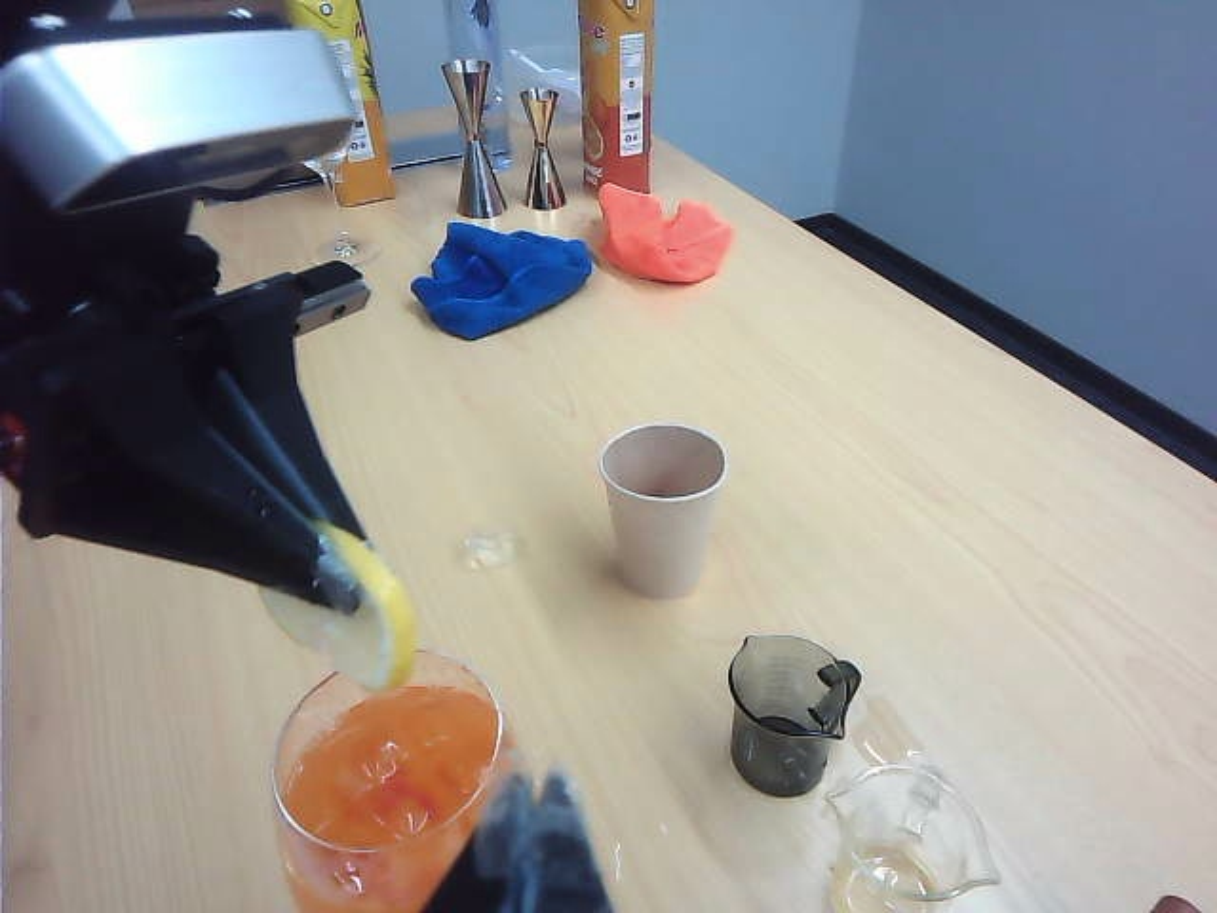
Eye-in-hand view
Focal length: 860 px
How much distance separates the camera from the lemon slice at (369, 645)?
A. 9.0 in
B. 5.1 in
A

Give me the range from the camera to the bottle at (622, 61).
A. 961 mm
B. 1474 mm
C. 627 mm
A

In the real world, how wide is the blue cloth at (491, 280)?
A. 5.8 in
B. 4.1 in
A

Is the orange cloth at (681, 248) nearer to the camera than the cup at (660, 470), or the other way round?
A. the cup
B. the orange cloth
A

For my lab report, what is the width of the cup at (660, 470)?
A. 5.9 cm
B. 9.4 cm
A

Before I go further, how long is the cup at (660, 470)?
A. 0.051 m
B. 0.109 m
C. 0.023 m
B

